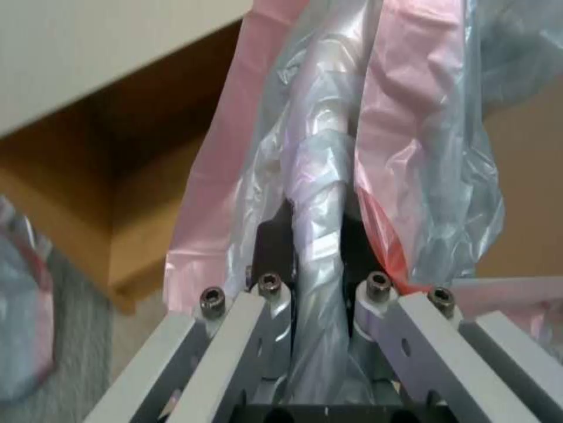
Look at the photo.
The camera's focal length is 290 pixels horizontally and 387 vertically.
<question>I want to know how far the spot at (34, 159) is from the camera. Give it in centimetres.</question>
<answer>Roughly 35.5cm from the viewpoint.</answer>
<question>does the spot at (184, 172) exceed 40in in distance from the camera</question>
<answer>no</answer>
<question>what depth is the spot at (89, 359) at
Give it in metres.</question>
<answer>Estimated at 0.462m.</answer>
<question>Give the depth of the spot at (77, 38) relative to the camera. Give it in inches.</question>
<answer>I'd say 10.1in.</answer>
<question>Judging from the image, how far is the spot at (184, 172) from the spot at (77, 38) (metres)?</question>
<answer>About 0.286m apart.</answer>
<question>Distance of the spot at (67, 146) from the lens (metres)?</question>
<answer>I'd say 0.435m.</answer>
